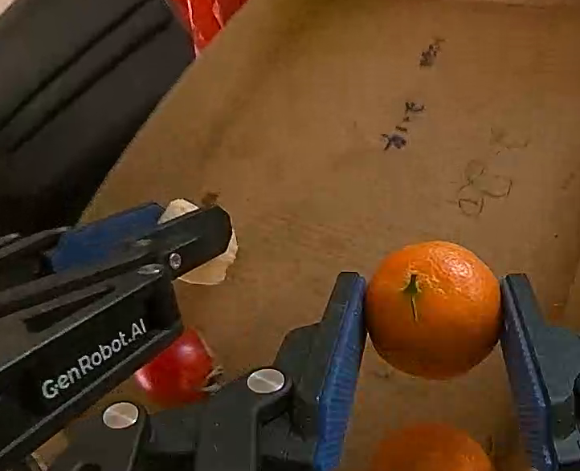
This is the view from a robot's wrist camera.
- I'd like the distance from the camera to point (14, 115).
- 113.0 cm
- Would you say point (495, 45) or point (245, 97) is farther from the camera?
- Point (245, 97)
- Along the optical axis, what's the offset from point (535, 260) to point (339, 90)?
- 8.6 cm
- Estimate, in the real 3D scene, the distance from point (300, 314) to point (339, 90).
- 11.5 cm
- How far into the scene is point (94, 228), counting from the camera?
- 18.3 cm
- Point (300, 314) — depth?
- 18.8 cm
